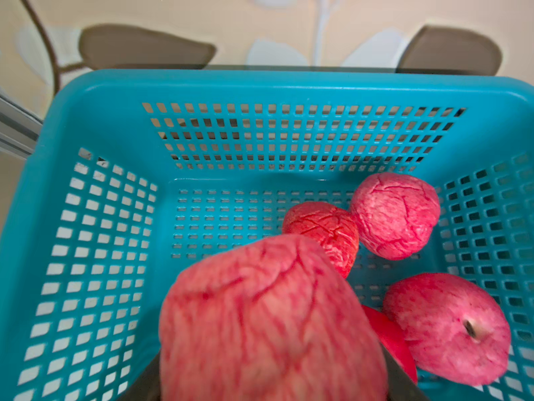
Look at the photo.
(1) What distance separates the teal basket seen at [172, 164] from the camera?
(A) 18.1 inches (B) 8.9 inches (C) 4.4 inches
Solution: B
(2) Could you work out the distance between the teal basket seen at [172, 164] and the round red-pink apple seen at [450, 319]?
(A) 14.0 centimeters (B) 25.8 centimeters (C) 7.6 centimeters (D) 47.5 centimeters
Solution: B
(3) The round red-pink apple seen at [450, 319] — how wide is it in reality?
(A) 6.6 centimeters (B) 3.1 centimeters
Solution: A
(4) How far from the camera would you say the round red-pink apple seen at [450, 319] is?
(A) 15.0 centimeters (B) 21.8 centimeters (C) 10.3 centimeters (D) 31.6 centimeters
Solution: A
